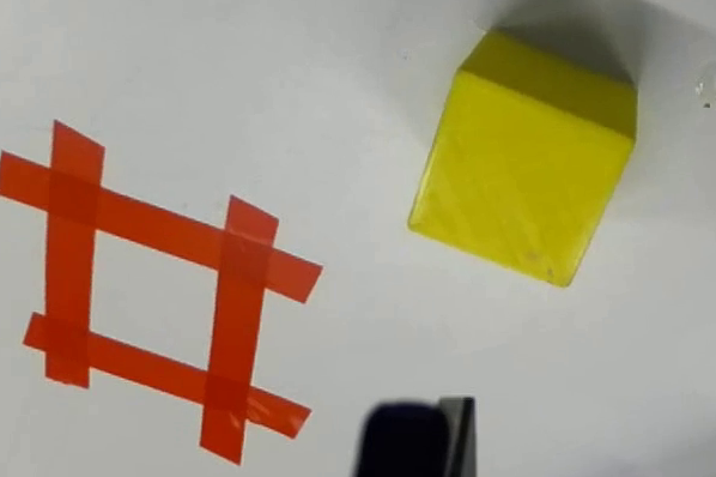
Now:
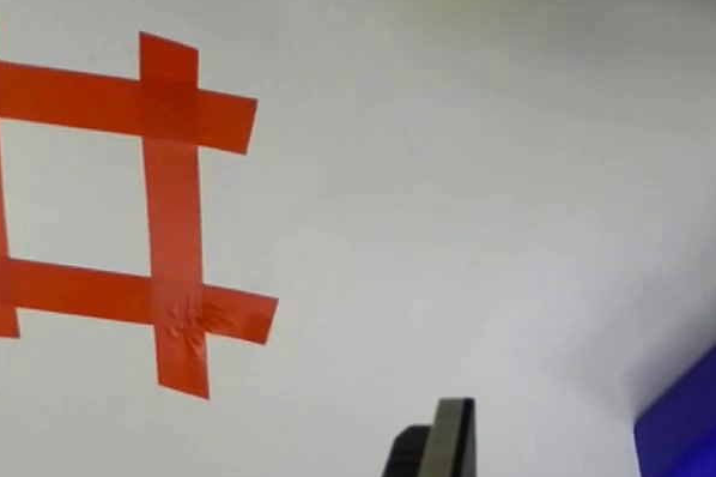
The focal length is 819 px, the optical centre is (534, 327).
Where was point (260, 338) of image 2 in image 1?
[291, 433]
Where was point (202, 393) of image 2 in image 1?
[235, 461]
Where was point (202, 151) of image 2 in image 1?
[268, 292]
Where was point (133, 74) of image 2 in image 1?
[219, 224]
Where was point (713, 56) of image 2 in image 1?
[715, 323]
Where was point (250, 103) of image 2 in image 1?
[316, 268]
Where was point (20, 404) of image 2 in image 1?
[80, 434]
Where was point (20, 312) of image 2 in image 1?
[93, 371]
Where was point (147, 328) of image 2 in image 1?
[198, 406]
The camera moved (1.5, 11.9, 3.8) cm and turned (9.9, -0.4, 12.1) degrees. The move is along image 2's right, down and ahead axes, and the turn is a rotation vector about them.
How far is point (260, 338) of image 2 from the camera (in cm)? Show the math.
Same point in image 1: (291, 433)
Lens distortion: small
Corrected for the turn = (291, 433) rotated by (-9.9, 0.4, -12.1) degrees = (331, 631)
Shift in y = 631 - 338 = 293 px
Pixels from centre = 631 - 327 = 304 px
Depth = (focal length * move down - pixels from centre * move ahead) / shift = (819 * 11.9 - 304 * 3.8) / 293 = (9746.1 - 1155.2) / 293 = 8590.9 / 293 = 29.3 cm
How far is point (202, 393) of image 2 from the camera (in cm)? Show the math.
Same point in image 1: (235, 461)
Lens distortion: small
Corrected for the turn = (235, 461) rotated by (-9.9, 0.4, -12.1) degrees = (278, 674)
Shift in y = 674 - 393 = 281 px
Pixels from centre = 674 - 327 = 347 px
Depth = (focal length * move down - pixels from centre * move ahead) / shift = (819 * 11.9 - 347 * 3.8) / 281 = (9746.1 - 1318.6) / 281 = 8427.5 / 281 = 30.0 cm
